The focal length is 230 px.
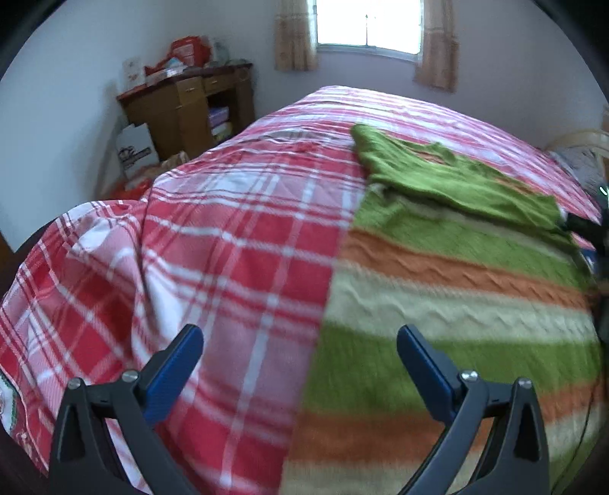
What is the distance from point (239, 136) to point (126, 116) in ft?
5.180

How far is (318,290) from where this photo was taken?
0.503 ft

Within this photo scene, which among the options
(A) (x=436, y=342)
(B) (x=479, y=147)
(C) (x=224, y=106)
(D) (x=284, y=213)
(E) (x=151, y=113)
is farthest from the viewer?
(C) (x=224, y=106)

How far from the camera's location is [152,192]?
0.238 m

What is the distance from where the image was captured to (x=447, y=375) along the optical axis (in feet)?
0.212

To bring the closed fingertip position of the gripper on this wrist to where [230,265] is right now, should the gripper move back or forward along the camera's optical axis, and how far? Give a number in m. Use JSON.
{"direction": "forward", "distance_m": 0.035}

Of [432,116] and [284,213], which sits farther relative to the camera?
[432,116]

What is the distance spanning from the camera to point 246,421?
107 millimetres

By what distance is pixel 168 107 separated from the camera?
1090 mm

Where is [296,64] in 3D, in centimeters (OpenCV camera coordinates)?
(-0.6, -172.6, 154.2)

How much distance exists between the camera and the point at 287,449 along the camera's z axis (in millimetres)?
97

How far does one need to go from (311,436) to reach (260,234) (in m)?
0.148

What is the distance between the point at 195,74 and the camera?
42.87 inches

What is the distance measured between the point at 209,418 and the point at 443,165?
428mm

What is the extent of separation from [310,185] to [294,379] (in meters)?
0.182

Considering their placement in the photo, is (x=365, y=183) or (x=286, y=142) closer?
(x=365, y=183)

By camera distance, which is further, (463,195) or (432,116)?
(432,116)

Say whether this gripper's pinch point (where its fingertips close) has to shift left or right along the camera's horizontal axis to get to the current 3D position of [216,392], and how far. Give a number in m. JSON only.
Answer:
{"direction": "left", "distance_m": 0.048}

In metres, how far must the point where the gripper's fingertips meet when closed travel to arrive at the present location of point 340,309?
0.028

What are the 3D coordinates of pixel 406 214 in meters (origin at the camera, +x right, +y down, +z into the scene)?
(0.100, -0.041, 0.196)

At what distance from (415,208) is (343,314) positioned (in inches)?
5.36

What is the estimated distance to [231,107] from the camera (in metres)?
1.728

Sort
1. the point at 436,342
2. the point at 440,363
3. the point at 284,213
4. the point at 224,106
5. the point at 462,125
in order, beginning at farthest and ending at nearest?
the point at 224,106
the point at 462,125
the point at 284,213
the point at 436,342
the point at 440,363

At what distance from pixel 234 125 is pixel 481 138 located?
197.7 cm

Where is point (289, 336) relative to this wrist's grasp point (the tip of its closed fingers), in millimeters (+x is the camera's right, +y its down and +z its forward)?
(-5, 12, 6)

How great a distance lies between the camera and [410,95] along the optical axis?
61.01 inches

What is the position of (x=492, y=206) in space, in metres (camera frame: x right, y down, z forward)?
(0.236, -0.064, 0.205)
